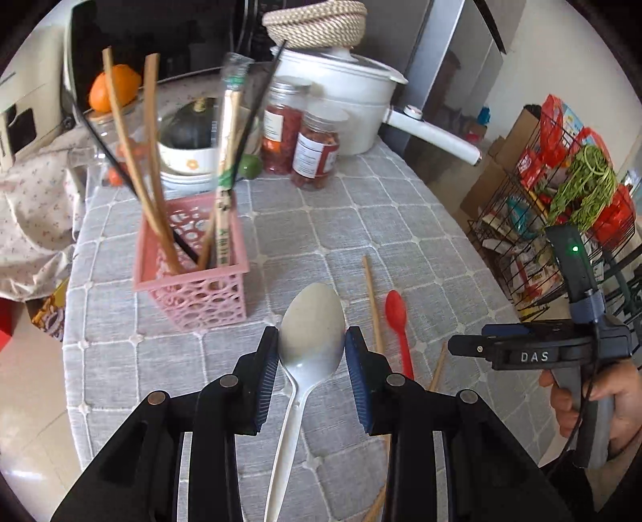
Q1. Distance between the grey grid tablecloth at 361,217 and pixel 438,113 please
A1. Roughly 49.8 cm.

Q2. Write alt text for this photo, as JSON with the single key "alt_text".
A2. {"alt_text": "A black two-jawed gripper reaches over a table with a grey grid cloth towards a white spoon, with a pink basket of utensils, jars and a white pot behind, and a hand holding a second device on the right."}

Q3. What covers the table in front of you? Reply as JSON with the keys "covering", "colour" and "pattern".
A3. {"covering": "tablecloth", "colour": "grey", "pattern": "grid of pale lines"}

Q4. Which of these two is further from the camera: the white plastic spoon at 311,341, the grey grid tablecloth at 361,217?
A4. Farther: the grey grid tablecloth

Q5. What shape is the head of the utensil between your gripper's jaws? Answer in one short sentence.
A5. It is a rounded oval that narrows into a long handle.

